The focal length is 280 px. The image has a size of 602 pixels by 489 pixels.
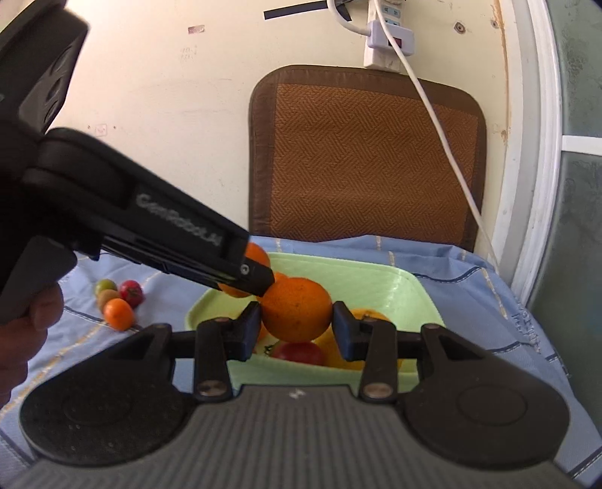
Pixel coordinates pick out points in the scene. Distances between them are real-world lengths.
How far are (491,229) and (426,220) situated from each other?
0.145m

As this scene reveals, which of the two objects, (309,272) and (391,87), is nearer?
(309,272)

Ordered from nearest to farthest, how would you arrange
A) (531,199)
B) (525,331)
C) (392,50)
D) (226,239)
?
(226,239), (525,331), (392,50), (531,199)

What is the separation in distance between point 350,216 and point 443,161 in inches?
6.80

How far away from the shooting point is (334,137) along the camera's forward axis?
0.381 meters

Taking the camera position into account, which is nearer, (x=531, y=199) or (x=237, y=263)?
(x=237, y=263)

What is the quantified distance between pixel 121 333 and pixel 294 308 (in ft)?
0.596

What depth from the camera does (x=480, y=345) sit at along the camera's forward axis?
221 millimetres

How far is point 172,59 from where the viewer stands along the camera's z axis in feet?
1.225

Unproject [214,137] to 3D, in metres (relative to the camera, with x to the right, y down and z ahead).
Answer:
(-0.129, -0.167, 0.412)

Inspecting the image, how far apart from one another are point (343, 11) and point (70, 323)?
0.554 meters

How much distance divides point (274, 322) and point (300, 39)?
41.9 cm

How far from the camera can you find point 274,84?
355 mm

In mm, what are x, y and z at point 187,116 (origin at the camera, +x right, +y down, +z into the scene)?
(-178, -208, 405)

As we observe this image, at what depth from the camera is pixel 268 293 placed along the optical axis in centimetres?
13.6

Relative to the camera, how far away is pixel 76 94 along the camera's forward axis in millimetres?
394

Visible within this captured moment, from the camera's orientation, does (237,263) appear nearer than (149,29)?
Yes

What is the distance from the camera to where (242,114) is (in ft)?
1.305

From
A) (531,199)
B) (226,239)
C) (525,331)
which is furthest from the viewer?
(531,199)

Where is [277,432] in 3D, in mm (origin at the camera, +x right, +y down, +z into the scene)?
(-3, 36, 44)

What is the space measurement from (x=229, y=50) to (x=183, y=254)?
0.425 meters

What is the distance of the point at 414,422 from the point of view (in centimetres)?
4.4

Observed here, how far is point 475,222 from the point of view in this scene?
0.406 metres
